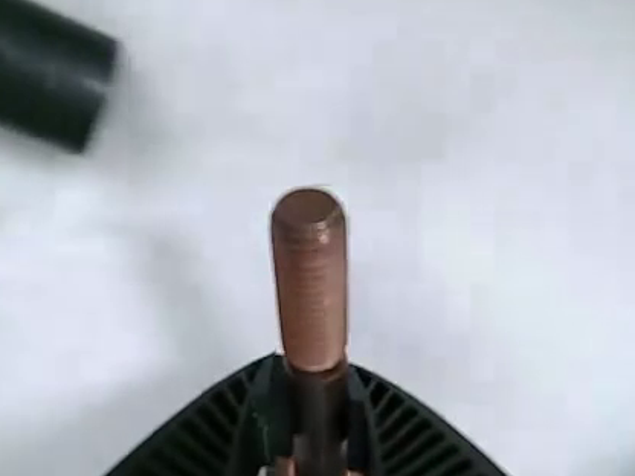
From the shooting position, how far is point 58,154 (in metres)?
0.122

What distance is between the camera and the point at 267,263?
0.458ft

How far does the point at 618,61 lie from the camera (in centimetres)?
14.2

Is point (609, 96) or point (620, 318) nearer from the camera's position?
point (609, 96)

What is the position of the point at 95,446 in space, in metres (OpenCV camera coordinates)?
(-0.047, 0.044, 0.147)

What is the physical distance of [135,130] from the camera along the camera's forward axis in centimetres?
12.3

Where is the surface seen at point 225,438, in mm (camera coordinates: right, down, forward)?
(-14, 31, 106)

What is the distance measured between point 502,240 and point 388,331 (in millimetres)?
33

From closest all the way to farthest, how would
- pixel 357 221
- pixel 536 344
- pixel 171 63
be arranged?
pixel 171 63 → pixel 357 221 → pixel 536 344

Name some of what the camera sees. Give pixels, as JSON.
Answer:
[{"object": "bolt", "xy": [307, 275]}]

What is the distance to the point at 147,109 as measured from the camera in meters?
0.123

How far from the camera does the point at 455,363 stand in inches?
6.37

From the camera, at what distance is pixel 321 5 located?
0.403ft

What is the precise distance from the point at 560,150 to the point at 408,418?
0.070m

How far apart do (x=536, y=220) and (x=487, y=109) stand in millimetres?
29

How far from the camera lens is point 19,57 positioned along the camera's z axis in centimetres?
10.0

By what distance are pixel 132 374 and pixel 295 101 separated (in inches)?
2.54

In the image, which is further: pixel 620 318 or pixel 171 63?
pixel 620 318
